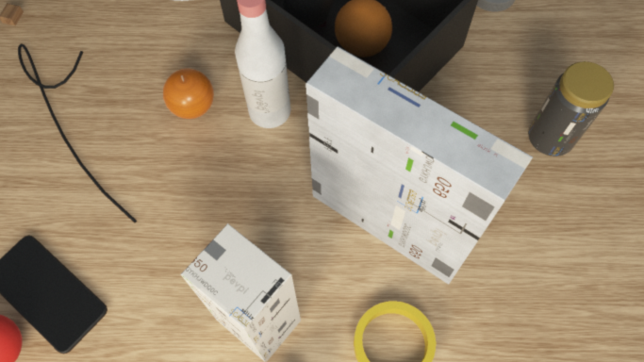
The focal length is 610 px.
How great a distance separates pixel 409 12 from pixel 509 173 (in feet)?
1.554

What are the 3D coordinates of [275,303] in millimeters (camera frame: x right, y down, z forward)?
(-44, 116, 579)

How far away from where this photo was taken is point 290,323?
0.704 metres

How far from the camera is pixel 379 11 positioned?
33.15 inches

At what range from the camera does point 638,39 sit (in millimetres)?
914

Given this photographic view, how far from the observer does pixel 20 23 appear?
0.942 metres

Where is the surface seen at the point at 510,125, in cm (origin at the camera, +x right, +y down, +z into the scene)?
(26.1, -7.6, 85.6)

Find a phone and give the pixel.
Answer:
(46, 294)

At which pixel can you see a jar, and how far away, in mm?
(570,107), 730 mm

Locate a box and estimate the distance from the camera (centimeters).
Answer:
(245, 291), 55.5 centimeters

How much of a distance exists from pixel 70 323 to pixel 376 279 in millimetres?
379

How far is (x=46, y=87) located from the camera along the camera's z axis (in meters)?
0.887

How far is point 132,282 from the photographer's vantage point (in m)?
0.767

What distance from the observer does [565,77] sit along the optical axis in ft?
2.381

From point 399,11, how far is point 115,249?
538 mm

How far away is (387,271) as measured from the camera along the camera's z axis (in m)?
0.769
